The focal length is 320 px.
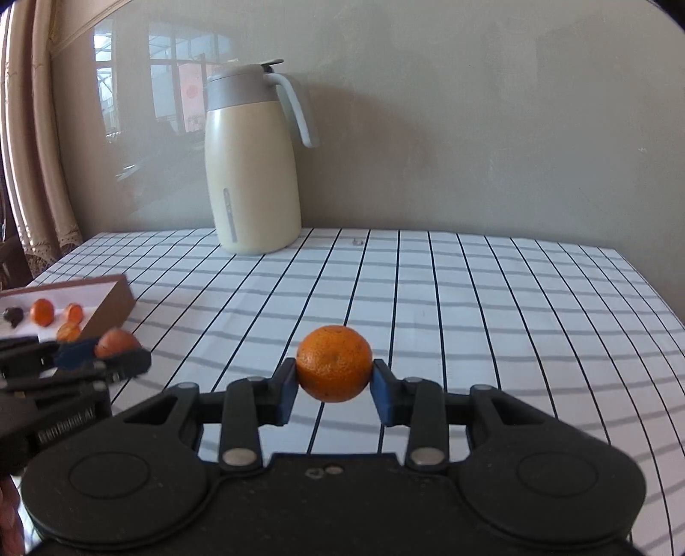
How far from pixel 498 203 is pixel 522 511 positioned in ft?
1.712

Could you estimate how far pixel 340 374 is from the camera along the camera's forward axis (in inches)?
5.06

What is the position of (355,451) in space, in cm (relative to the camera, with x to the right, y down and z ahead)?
(1.4, 11.1, 19.9)

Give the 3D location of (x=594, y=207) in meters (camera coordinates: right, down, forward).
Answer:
(0.463, -0.149, 0.416)

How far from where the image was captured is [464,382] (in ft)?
0.797

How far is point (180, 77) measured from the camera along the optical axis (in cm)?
44.1

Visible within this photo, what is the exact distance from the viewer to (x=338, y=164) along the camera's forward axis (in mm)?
489

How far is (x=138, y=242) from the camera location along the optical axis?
21.77 inches

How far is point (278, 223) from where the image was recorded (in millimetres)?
444

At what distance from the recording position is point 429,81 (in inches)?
15.35

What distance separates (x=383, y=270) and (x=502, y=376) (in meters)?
0.209

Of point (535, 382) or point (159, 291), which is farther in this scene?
point (159, 291)

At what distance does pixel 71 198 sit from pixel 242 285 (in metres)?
0.701

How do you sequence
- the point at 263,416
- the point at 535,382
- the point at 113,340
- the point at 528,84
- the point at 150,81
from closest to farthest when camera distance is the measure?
1. the point at 263,416
2. the point at 113,340
3. the point at 535,382
4. the point at 528,84
5. the point at 150,81

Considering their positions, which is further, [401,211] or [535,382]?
[401,211]

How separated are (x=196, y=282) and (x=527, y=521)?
436mm

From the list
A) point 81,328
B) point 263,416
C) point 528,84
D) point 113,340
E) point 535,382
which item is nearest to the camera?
point 263,416

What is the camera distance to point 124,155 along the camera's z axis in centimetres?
54.3

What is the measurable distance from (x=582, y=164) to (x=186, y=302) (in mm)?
647

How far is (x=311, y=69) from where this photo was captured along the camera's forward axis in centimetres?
41.2

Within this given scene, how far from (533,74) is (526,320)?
1.266ft

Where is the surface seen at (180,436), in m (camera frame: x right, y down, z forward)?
(-0.036, 0.034, 0.063)

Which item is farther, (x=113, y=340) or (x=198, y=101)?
(x=198, y=101)
